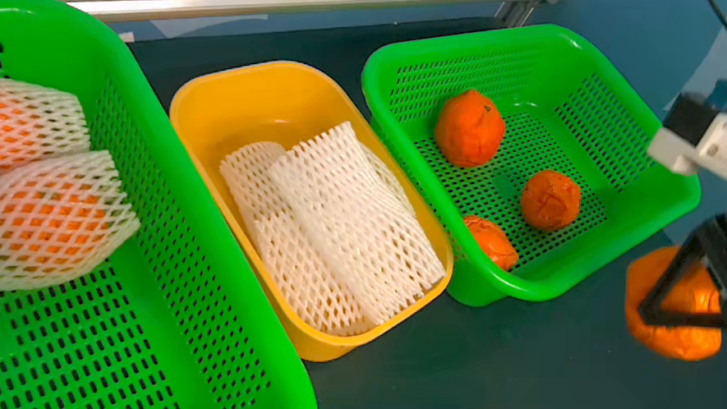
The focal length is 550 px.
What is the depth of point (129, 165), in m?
0.379
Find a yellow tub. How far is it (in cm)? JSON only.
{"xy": [278, 101], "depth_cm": 50.5}
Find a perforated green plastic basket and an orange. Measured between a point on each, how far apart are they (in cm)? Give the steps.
Perforated green plastic basket: pixel (579, 121), depth ≈ 67.6 cm
Orange: pixel (469, 131), depth ≈ 55.7 cm
Difference across the image ≈ 15.2 cm
Depth difference = 67.6 − 55.7 = 11.9 cm
Total distance = √(difference across the image² + depth difference²) = √(15.2² + 11.9²) = 19.3 cm
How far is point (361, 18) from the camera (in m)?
0.652
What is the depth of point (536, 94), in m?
0.693
